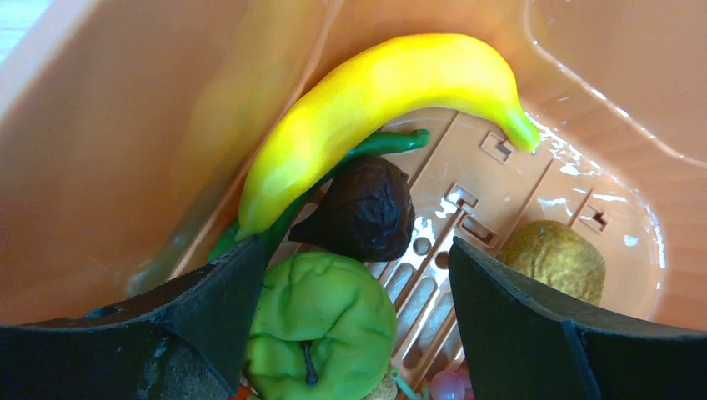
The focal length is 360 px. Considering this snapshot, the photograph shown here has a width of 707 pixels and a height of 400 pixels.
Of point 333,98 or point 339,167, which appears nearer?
point 333,98

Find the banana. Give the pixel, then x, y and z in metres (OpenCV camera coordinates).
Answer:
(375,92), at (0.007, -0.053, 0.170)

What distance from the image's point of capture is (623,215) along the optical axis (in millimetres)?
215

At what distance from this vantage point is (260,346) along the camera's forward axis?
0.462ft

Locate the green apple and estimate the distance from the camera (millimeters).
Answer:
(320, 322), 140 millimeters

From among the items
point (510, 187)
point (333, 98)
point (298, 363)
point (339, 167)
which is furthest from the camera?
point (510, 187)

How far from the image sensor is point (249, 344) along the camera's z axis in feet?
0.466

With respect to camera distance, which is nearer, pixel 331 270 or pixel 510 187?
pixel 331 270

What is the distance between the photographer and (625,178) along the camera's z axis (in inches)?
8.22

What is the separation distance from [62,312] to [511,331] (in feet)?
0.582

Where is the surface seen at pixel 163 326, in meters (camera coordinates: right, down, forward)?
(-0.038, 0.024, 0.070)

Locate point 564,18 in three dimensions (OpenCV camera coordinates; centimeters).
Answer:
(9.4, -8.4, 16.3)

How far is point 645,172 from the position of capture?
0.644ft

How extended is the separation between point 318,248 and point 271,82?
0.087m

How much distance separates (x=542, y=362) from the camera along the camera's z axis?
74 mm

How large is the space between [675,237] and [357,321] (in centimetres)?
20.1

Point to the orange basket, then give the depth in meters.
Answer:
(101,126), 0.107 meters

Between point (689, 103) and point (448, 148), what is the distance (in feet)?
0.351

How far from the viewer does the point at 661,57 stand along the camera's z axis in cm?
14.8

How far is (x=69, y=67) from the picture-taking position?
87 millimetres
